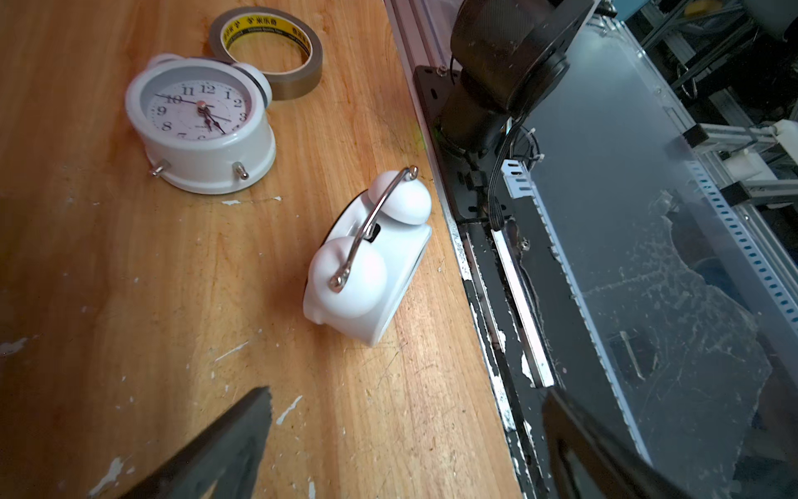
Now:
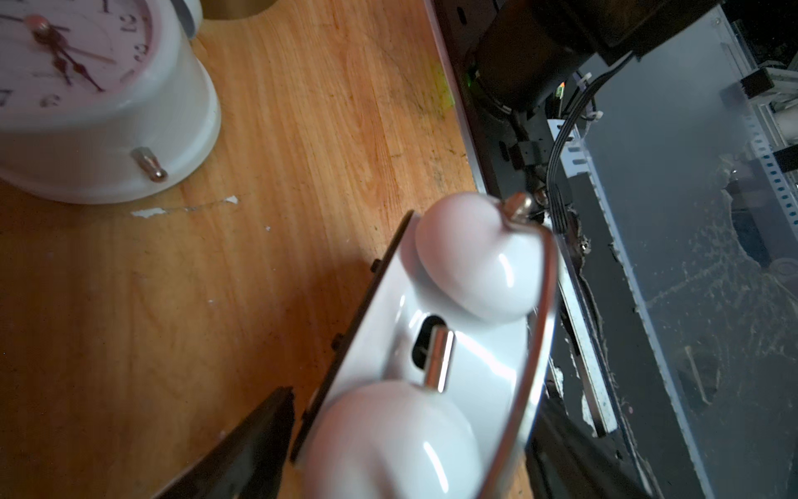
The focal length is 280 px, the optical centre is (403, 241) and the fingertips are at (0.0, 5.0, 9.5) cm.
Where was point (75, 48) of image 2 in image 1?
[214, 115]
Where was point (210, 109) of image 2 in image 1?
[271, 147]
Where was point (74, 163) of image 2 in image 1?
[205, 168]
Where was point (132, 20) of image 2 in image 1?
[239, 101]
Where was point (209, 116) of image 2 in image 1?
[270, 151]
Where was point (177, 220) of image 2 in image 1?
[246, 207]
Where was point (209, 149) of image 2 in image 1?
[268, 168]
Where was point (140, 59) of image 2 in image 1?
[242, 119]
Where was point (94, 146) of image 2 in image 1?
[216, 159]
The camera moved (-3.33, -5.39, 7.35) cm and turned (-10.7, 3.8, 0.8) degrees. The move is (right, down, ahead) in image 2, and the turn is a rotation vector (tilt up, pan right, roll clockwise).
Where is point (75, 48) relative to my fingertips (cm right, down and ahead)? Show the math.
Match in image 1: (214, 115)
Lens distortion: small
Corrected for the turn = (214, 115) rotated by (10.7, -3.8, -0.8) degrees = (159, 40)
Disparity in x = 159 - 75 = 84 px
Pixels from centre = 159 - 403 = -244 px
Depth = (focal length * move right - pixels from centre * move ahead) / disparity = (280 * (-3.33) - (-244) * 7.35) / 84 = (-932.4 - (-1793.4)) / 84 = 861 / 84 = 10.2 cm
Right of the camera: about -12.0 cm
Down from the camera: about -6.6 cm
Offset = (right, down, depth) - fingertips = (-12.0, -6.6, 10.2) - (0.0, 5.0, 9.5) = (-12.0, -11.6, 0.7) cm
Between the fingers? no
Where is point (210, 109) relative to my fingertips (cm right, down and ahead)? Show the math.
Match in image 1: (271, 147)
Lens distortion: small, but non-square pixels can throw off triangulation
Depth: about 13.0 cm
Right of the camera: about -9.0 cm
Down from the camera: about -5.7 cm
Offset = (right, down, depth) - fingertips = (-9.0, -5.7, 13.0) - (0.0, 5.0, 9.5) = (-9.0, -10.7, 3.5) cm
Between the fingers? no
